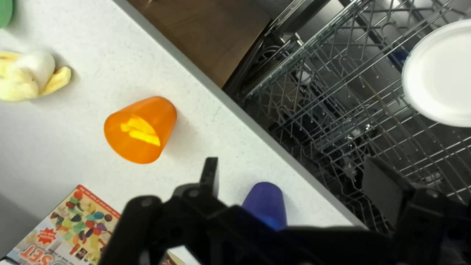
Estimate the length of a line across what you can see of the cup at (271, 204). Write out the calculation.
Actual size ≈ 6.4 cm
Edge pixels: (250, 190), (286, 214)
Size in the image = √((286 - 250)² + (214 - 190)²) = 43 px
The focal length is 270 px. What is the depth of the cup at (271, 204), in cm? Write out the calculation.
Distance = focal length × actual size / size in the image = 270 × 6.4 / 43 = 40.2 cm
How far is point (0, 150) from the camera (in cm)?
54.2
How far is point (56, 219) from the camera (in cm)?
47.3
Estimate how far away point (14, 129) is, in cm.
50.0
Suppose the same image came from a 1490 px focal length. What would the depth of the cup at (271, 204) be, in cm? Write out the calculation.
Distance = focal length × actual size / size in the image = 1490 × 6.4 / 43 = 221.8 cm
